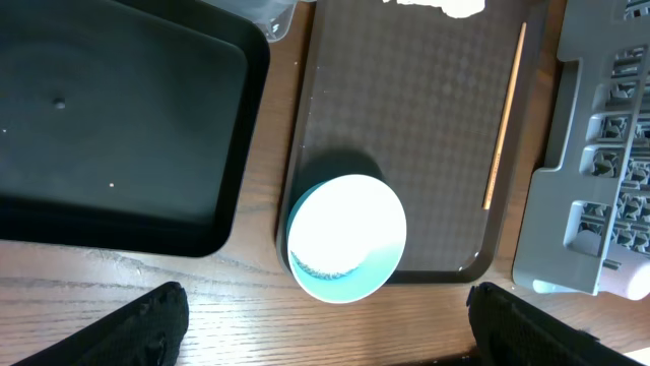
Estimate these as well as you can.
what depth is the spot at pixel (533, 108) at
Estimated at 44.3 cm.

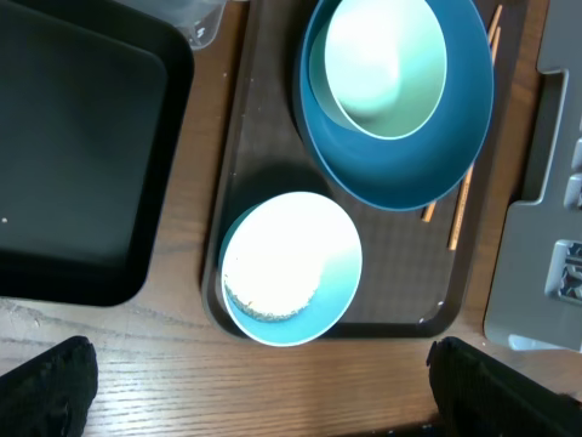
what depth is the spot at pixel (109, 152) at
Estimated at 26.9 cm.

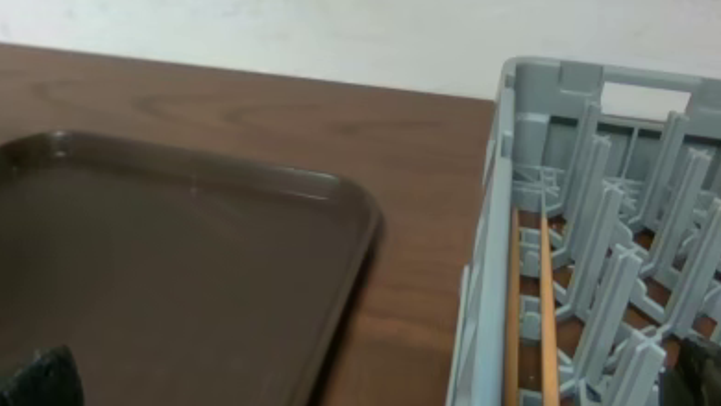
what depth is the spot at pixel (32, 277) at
Estimated at 35.4 cm.

